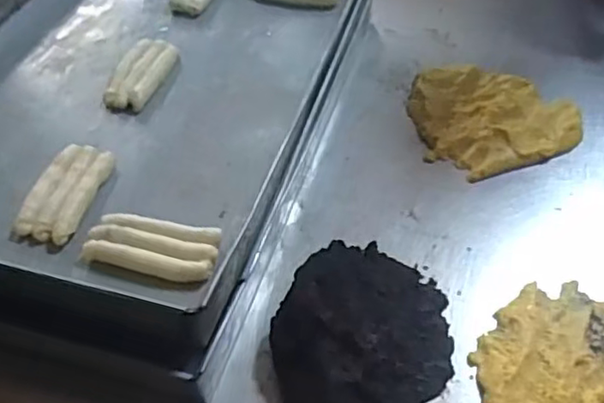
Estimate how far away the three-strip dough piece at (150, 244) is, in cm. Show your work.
Endpoints: (87, 234), (218, 256)
Physical size ≈ 10.9 cm
Size in the image = √((218 − 87)² + (256 − 234)²) = 133 px
Focal length ≈ 630 px
Depth = focal length × physical size / size in the image = 630 × 10.9 / 133 = 51.6 cm
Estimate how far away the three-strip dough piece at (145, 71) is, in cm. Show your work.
Endpoints: (164, 40), (114, 110)
Physical size ≈ 9.2 cm
Size in the image = √((164 − 114)² + (110 − 40)²) = 86 px
Depth = focal length × physical size / size in the image = 630 × 9.2 / 86 = 67.4 cm
